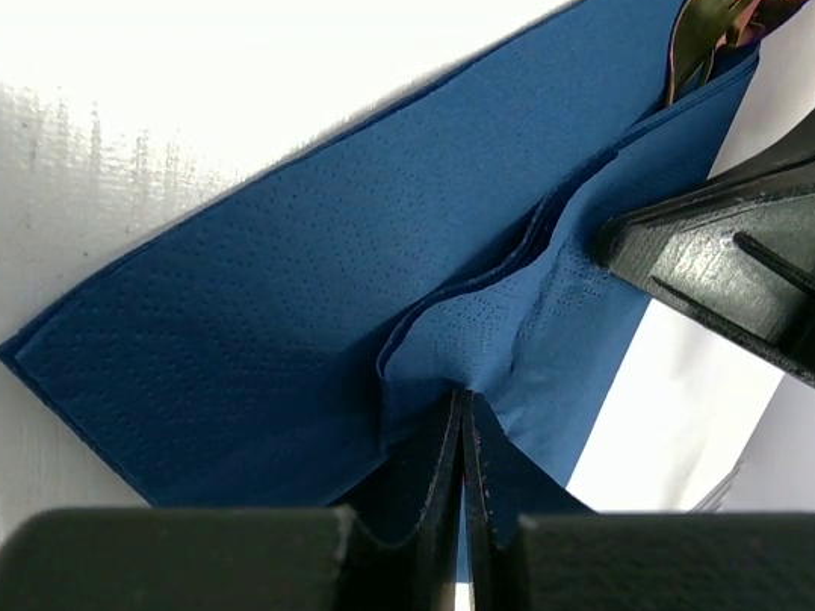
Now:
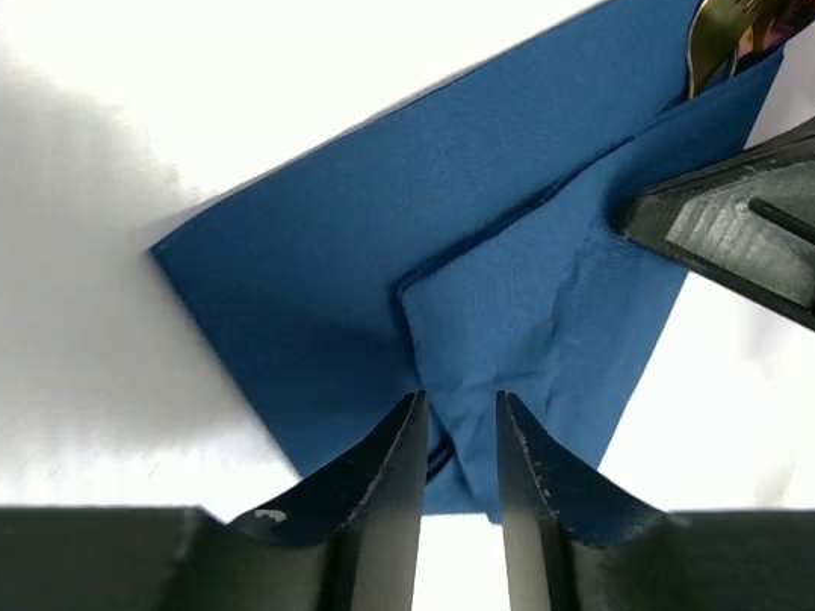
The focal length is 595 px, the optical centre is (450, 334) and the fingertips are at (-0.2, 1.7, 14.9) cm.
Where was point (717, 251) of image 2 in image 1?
[698, 287]
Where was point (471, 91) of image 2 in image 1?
[450, 102]
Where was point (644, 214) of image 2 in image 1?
[631, 245]
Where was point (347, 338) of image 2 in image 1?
[308, 402]
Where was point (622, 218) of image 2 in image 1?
[604, 248]
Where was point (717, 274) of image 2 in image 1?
[696, 312]
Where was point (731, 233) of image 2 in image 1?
[713, 268]
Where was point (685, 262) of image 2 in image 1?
[666, 298]
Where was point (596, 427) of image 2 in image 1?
[559, 465]
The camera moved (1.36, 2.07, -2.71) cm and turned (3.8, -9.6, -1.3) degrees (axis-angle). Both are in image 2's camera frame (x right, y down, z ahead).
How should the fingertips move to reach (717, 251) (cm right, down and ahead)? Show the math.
Same point in image 1: (698, 287)
Lens distortion: small
With the camera's turn undone = (698, 287) rotated by (-3.8, 9.6, 1.3) degrees = (825, 332)
Shift in x = 825 - 717 = 108 px
Pixels from centre = 825 - 450 = 375 px
Depth = (focal length * move right - pixels from centre * move ahead) / shift = (595 * 1.36 - 375 * (-2.71)) / 108 = (809.2 - (-1016.25)) / 108 = 1825.45 / 108 = 16.9 cm
Right of the camera = (x - centre x) * depth / focal length = (717 - 450) * 16.9 / 595 = 7.6 cm
Down from the camera = (y - centre y) * depth / focal length = (251 - 334) * 16.9 / 595 = -2.4 cm
From the fingertips = (right, down, depth) - fingertips = (7.6, -2.4, 16.9) - (-0.2, 1.7, 14.9) = (7.8, -4.1, 2.0) cm
Between the fingers? no
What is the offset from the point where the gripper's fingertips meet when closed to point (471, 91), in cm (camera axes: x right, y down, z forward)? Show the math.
Same point in image 1: (450, 102)
Lens distortion: small
With the camera's turn undone = (450, 102) rotated by (-3.8, 9.6, 1.3) degrees = (554, 145)
Shift in x = 554 - 471 = 83 px
Pixels from centre = 554 - 450 = 104 px
Depth = (focal length * move right - pixels from centre * move ahead) / shift = (595 * 1.36 - 104 * (-2.71)) / 83 = (809.2 - (-281.84)) / 83 = 1091.04 / 83 = 13.1 cm
Right of the camera = (x - centre x) * depth / focal length = (471 - 450) * 13.1 / 595 = 0.5 cm
Down from the camera = (y - centre y) * depth / focal length = (91 - 334) * 13.1 / 595 = -5.4 cm
From the fingertips = (right, down, depth) - fingertips = (0.5, -5.4, 13.1) - (-0.2, 1.7, 14.9) = (0.7, -7.1, -1.8) cm
Between the fingers? no
